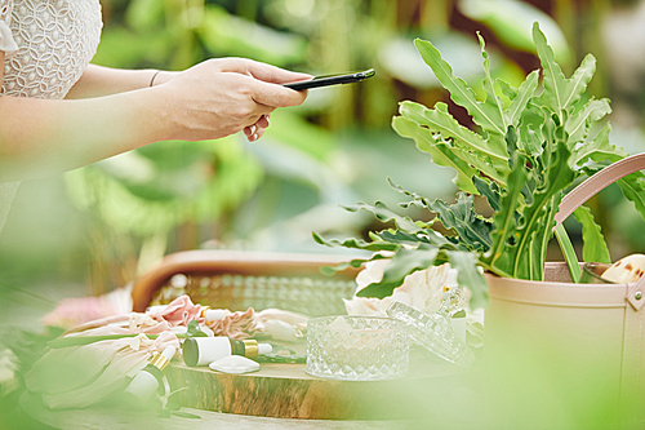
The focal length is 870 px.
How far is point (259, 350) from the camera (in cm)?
95.5
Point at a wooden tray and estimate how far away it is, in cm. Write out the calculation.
Pixel: (319, 393)
Edge pixels: (172, 388), (471, 385)
Apparent size = sqrt((471 - 172)^2 + (388 - 385)^2) = 299 px
True size ≈ 29.8 cm
Depth = focal length * true size / apparent size = 870 * 29.8 / 299 = 86.7 cm
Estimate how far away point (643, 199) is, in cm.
91.4
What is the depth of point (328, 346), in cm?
87.7
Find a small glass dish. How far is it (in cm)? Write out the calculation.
Pixel: (356, 348)
Edge pixels: (307, 346), (409, 350)
Apparent size = sqrt((409 - 307)^2 + (350 - 346)^2) = 102 px
True size ≈ 10.3 cm
Depth = focal length * true size / apparent size = 870 * 10.3 / 102 = 87.9 cm
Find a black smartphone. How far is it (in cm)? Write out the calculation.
Pixel: (332, 80)
Edge pixels: (284, 85), (376, 72)
Apparent size = sqrt((376 - 284)^2 + (85 - 72)^2) = 93 px
True size ≈ 10.7 cm
Depth = focal length * true size / apparent size = 870 * 10.7 / 93 = 100.1 cm
